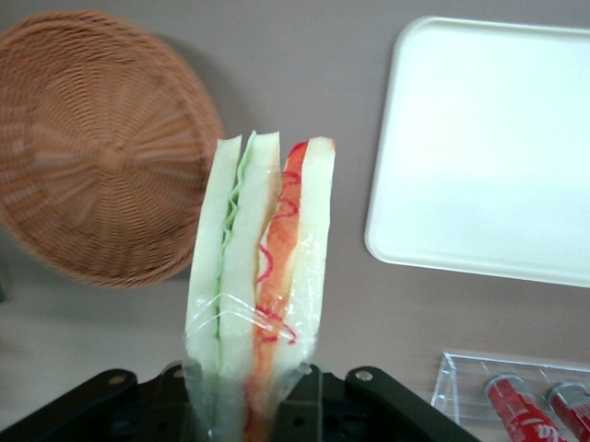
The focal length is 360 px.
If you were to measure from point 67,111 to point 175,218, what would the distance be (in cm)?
17.0

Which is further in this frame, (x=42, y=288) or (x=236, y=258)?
(x=42, y=288)

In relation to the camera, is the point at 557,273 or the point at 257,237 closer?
the point at 257,237

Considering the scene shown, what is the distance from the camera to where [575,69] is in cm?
35.9

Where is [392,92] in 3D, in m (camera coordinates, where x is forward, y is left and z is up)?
(0.382, -0.101, 0.143)

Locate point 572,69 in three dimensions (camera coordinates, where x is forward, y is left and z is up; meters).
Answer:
(0.359, -0.277, 0.158)

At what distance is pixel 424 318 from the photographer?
46.5 cm

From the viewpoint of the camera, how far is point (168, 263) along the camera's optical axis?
16.43 inches

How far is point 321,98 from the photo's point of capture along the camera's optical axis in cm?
39.4

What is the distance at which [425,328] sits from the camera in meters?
0.470

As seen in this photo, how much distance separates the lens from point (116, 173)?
42.5 cm

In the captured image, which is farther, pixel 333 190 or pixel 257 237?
pixel 333 190

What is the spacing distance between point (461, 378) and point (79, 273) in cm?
51.7

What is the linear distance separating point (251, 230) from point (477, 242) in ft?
1.241

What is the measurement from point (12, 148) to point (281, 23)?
0.341 metres

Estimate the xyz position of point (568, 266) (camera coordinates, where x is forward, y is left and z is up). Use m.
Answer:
(0.423, -0.322, -0.049)

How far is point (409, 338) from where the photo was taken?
0.477m

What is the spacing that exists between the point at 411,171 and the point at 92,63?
0.373 meters

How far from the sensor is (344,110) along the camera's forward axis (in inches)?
15.59

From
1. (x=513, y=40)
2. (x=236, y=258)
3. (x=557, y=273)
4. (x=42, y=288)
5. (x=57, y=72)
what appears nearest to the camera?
(x=236, y=258)

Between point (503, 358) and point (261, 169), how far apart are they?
0.485 meters

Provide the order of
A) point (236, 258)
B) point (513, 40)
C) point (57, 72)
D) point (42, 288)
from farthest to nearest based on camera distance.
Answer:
point (42, 288), point (57, 72), point (513, 40), point (236, 258)

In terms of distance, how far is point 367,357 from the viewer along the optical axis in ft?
1.616
